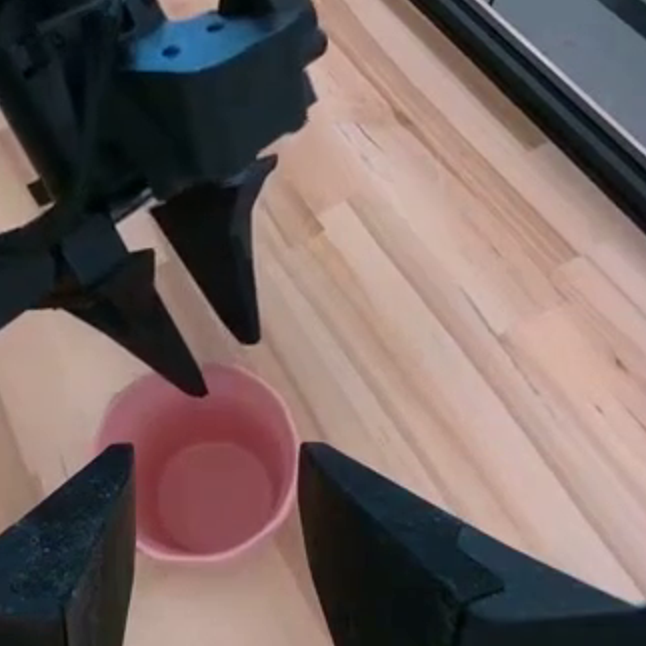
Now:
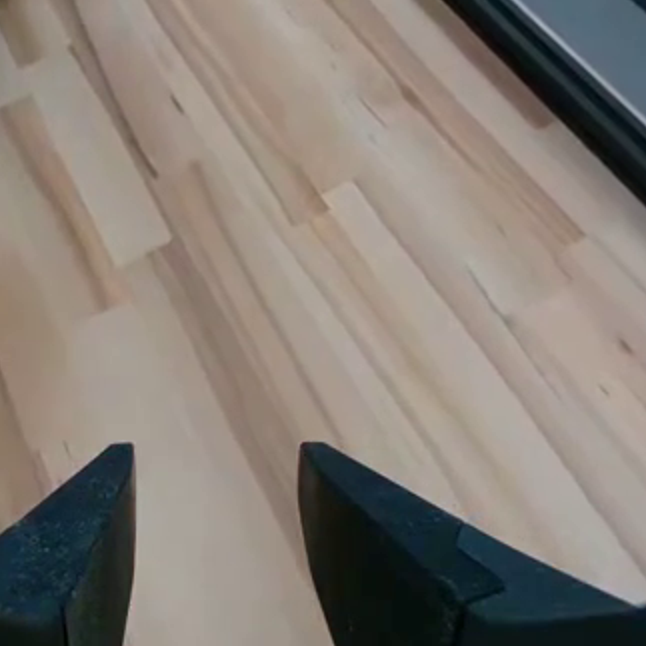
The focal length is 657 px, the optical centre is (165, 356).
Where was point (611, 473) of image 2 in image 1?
[607, 491]
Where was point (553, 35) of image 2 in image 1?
[542, 58]
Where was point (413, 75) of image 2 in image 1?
[405, 97]
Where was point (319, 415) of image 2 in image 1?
[315, 435]
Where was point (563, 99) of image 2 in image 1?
[553, 121]
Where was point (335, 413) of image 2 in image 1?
[333, 437]
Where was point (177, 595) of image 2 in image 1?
[175, 617]
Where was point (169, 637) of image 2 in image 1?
out of view
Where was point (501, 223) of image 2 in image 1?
[494, 243]
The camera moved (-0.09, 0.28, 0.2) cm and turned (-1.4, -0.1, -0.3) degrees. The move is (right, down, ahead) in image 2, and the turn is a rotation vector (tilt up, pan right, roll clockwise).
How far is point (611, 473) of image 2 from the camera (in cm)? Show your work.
Match in image 1: (607, 491)
Lens distortion: small
Corrected for the turn = (607, 491) rotated by (1.4, 0.1, 0.3) degrees = (606, 477)
Shift in x = 606 − 611 = -5 px, too small to triangulate
Estimated depth ≈ 32.7 cm
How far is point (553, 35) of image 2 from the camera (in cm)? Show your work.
Match in image 1: (542, 58)
Lens distortion: small
Corrected for the turn = (542, 58) rotated by (1.4, 0.1, 0.3) degrees = (549, 40)
Shift in y = 40 − 35 = 5 px, too small to triangulate
Estimated depth ≈ 42.1 cm
